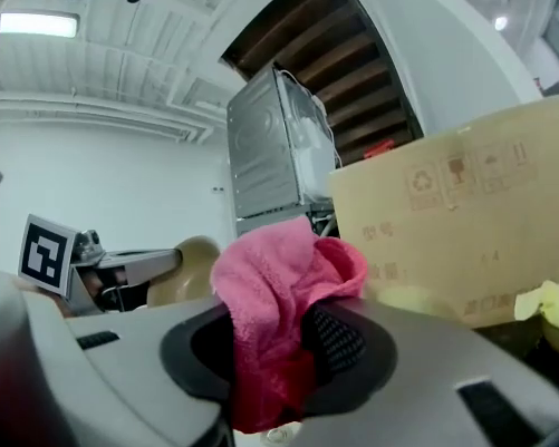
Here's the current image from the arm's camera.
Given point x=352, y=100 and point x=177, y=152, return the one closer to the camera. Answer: point x=352, y=100
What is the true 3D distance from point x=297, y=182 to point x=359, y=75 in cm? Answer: 137cm
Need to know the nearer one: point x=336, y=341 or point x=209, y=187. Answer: point x=336, y=341
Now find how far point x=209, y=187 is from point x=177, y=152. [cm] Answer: 69cm
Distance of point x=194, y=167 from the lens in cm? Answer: 222cm
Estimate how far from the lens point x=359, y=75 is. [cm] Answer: 109cm
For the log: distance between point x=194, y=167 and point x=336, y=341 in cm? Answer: 264cm
